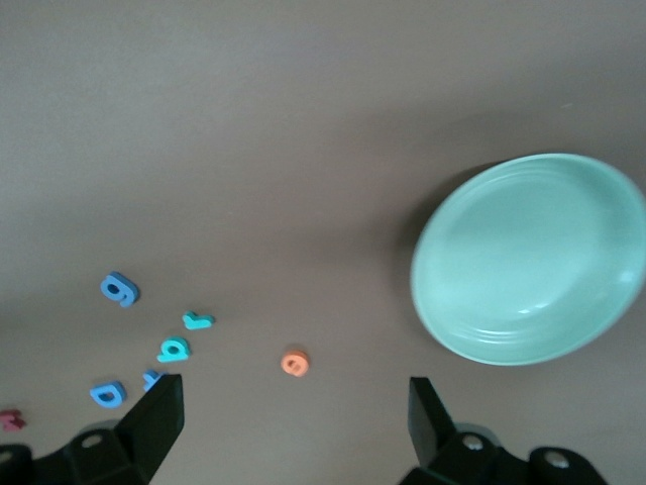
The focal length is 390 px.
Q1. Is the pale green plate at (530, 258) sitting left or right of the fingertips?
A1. right

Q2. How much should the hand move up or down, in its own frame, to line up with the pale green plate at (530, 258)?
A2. up by 25 mm

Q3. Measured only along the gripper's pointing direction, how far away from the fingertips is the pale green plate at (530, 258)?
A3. 187 mm

